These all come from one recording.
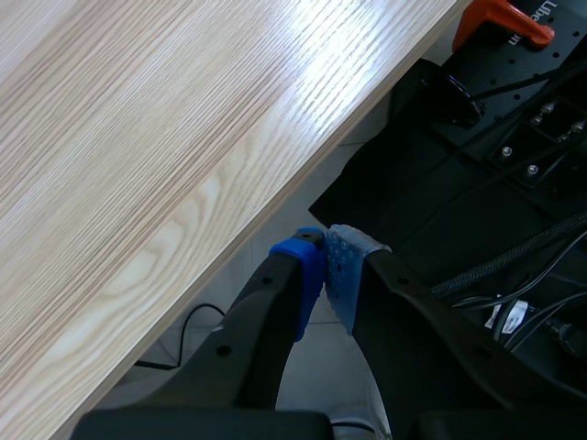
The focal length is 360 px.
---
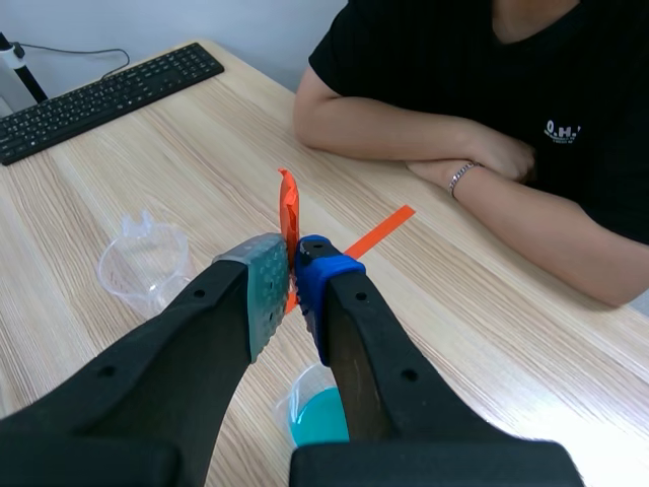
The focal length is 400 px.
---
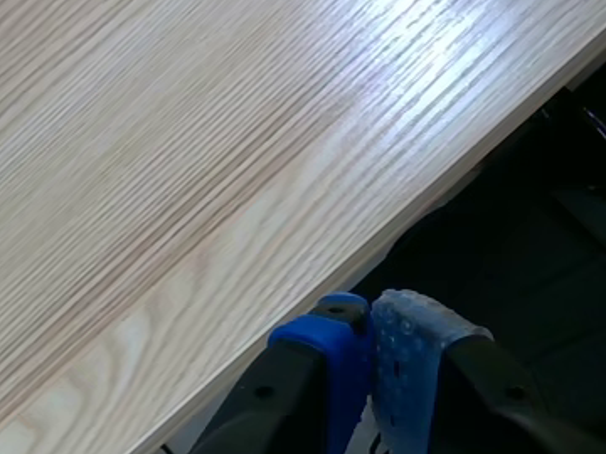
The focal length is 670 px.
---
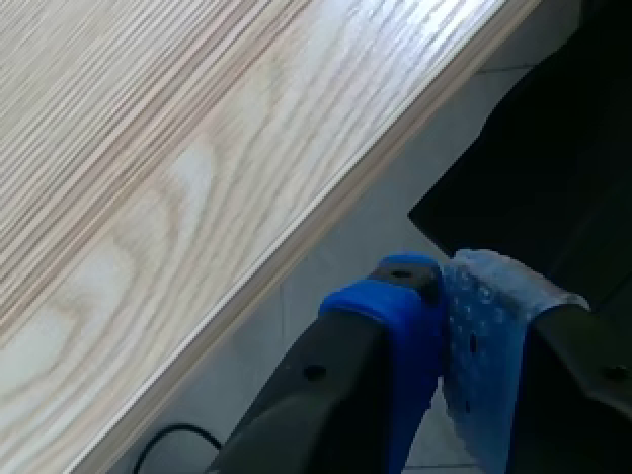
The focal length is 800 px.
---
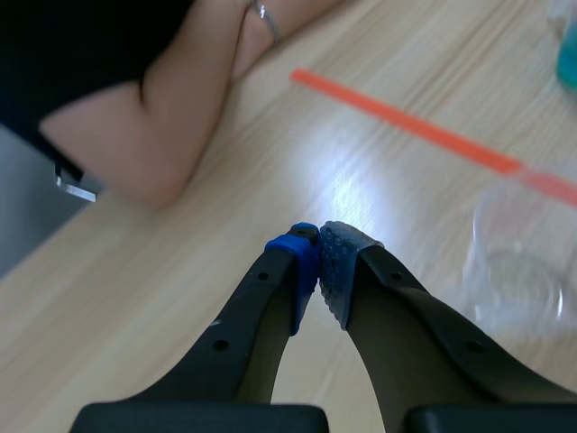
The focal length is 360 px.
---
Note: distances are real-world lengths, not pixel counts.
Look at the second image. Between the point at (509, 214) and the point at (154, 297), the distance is 415 mm.
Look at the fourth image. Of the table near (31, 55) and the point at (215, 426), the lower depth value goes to the table near (31, 55).
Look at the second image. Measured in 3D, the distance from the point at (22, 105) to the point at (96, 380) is 1285 mm.
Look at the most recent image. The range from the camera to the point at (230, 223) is 342 mm.
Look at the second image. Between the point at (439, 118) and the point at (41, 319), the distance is 567 mm.
